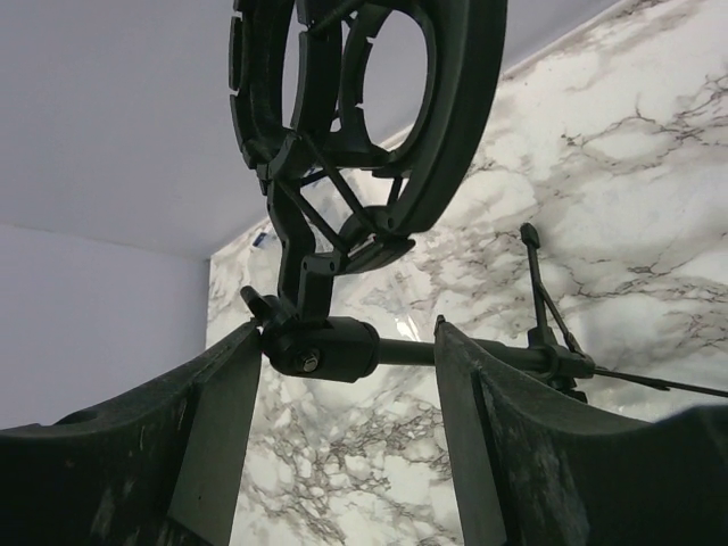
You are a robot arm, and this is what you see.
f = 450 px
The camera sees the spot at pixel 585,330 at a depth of 31.7 centimetres.
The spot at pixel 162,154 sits 52.0 centimetres from the camera.
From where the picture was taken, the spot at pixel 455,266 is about 41.0 centimetres away.
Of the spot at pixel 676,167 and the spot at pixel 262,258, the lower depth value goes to the spot at pixel 676,167.
